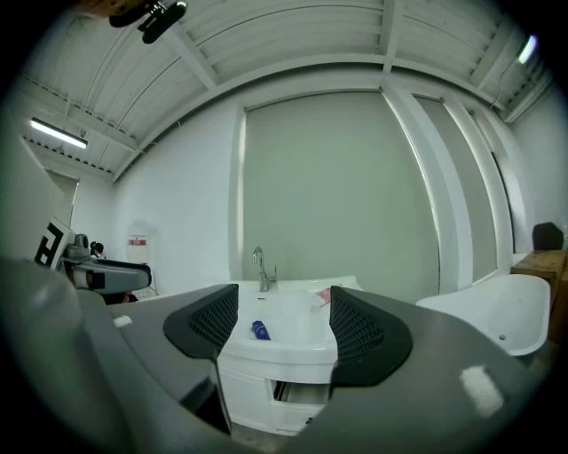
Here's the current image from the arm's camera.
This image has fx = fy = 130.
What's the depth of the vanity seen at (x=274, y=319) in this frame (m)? About 0.580 meters.
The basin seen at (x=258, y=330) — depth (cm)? That's 46.7 centimeters.
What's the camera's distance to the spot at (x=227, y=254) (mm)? The camera is 837 millimeters from the spot at (x=227, y=254).
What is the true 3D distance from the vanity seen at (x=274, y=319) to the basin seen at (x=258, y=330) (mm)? Straight line: 131 millimeters.
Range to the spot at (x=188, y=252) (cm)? About 92.8 centimeters.
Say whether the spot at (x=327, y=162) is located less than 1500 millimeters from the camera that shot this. Yes.
